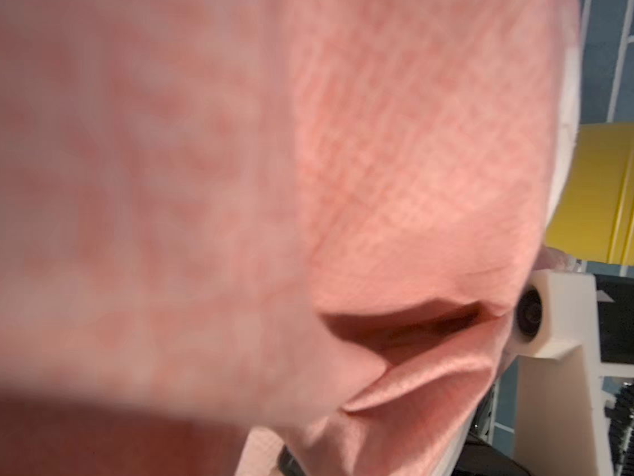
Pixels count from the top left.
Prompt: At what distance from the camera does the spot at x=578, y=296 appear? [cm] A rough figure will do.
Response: Somewhere near 12 cm.

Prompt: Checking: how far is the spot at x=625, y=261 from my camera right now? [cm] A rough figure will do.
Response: Roughly 29 cm from the viewpoint.

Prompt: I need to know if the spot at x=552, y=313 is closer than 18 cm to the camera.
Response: Yes

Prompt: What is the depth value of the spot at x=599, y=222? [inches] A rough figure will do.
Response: Close to 11 in.

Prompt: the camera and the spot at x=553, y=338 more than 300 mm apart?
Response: No

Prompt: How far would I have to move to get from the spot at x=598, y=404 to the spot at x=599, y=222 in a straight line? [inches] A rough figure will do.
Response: That's roughly 9 in.

